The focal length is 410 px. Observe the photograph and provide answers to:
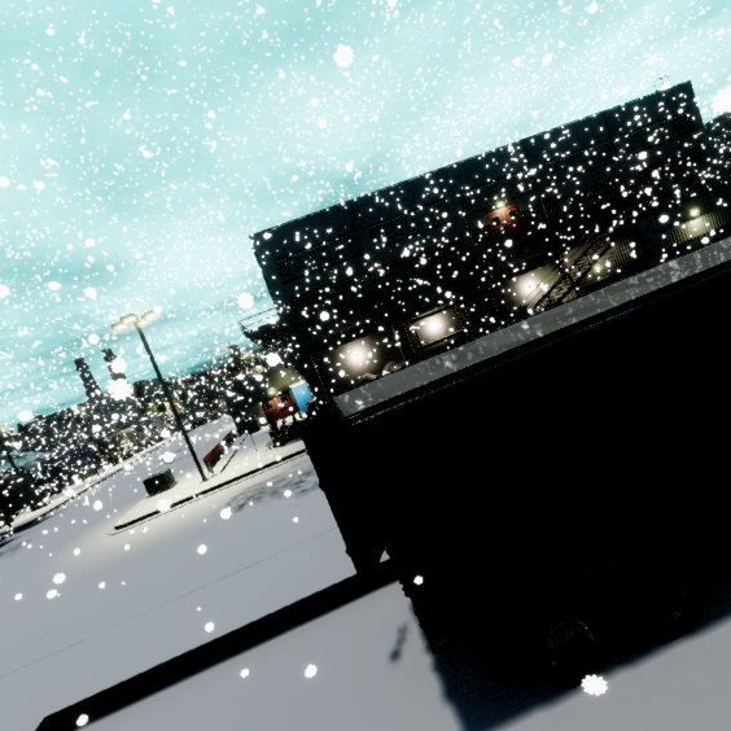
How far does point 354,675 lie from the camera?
20.0 ft

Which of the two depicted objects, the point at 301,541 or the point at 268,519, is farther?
the point at 268,519

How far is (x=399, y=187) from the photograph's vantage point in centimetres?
3192

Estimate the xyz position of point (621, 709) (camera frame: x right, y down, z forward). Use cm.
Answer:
(274, 370, 439)

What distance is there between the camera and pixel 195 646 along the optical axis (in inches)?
296

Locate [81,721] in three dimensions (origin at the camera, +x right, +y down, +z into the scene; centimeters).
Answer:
(-434, 543, 592)

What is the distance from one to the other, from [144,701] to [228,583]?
2665 millimetres

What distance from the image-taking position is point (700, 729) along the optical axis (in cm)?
399

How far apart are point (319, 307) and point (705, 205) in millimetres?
27584

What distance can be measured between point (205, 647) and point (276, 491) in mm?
9244

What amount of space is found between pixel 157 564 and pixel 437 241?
3029cm

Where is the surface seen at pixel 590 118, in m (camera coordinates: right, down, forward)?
(19.22, -21.09, 37.40)

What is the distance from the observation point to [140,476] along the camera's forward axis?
39923 mm

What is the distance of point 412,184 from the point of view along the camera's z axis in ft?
114

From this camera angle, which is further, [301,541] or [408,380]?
[301,541]

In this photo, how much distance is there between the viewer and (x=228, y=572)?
33.2 feet

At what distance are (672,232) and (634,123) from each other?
14980 mm

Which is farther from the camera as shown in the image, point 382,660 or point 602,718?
point 382,660

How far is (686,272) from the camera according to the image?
18.0 feet

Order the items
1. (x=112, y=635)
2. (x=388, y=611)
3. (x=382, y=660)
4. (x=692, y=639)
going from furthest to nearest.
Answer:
(x=112, y=635), (x=388, y=611), (x=382, y=660), (x=692, y=639)

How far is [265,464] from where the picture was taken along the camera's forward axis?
2149 cm

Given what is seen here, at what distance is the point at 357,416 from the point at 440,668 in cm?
411

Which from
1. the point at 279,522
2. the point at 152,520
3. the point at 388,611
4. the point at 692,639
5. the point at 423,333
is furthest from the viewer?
the point at 423,333
